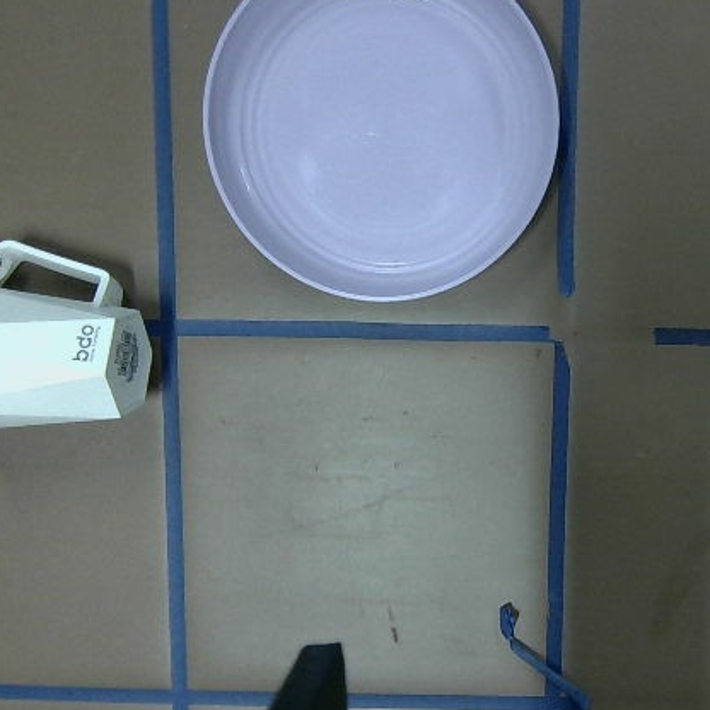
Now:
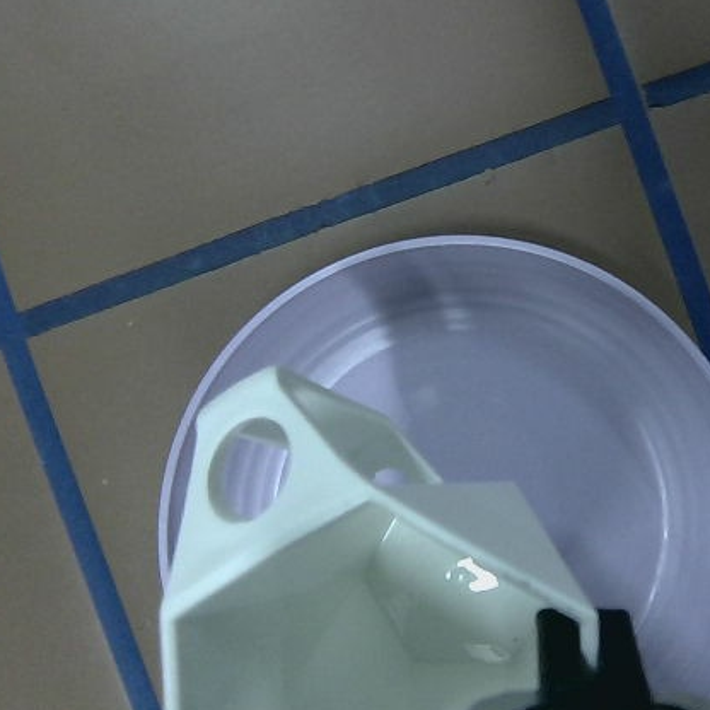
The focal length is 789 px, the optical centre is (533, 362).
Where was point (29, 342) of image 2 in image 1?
out of view
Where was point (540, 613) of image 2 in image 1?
on the gripper
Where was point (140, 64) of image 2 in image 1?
out of view
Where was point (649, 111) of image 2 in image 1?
out of view
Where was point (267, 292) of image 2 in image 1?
out of view
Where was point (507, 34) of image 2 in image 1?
out of view
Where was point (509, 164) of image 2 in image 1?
out of view
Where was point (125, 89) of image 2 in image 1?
out of view
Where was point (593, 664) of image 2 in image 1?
on the gripper
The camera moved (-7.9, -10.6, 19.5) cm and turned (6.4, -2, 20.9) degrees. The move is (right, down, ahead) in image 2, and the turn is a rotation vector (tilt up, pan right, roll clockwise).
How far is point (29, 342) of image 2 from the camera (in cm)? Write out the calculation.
Match in image 1: out of view, so can't triangulate
Depth by eye ≈ 28.3 cm
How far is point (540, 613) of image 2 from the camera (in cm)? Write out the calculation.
Match in image 1: it moves with the camera, so can't triangulate
Depth by eye ≈ 15.7 cm
